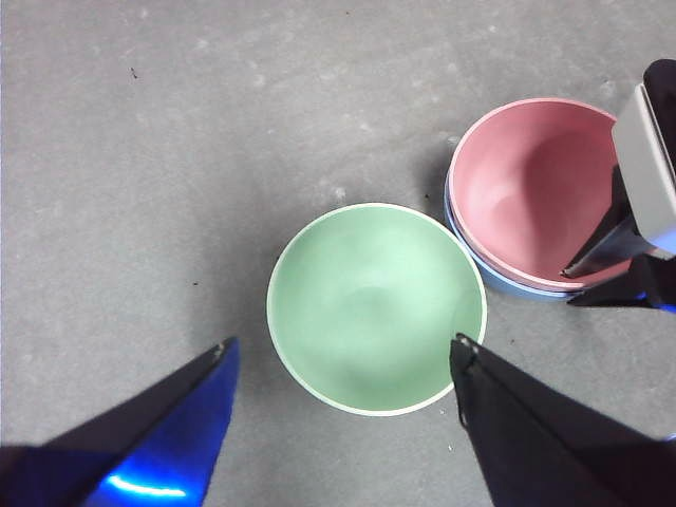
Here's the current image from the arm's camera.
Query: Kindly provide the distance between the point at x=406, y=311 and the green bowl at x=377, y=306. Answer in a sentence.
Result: The green bowl at x=377, y=306 lies at a distance from the point at x=406, y=311 of about 0.9 inches.
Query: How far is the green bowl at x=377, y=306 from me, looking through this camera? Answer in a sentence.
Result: The depth of the green bowl at x=377, y=306 is 15.7 inches.
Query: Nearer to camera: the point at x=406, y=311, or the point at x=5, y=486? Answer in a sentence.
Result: Of the point at x=406, y=311 and the point at x=5, y=486, the lower depth value goes to the point at x=5, y=486.
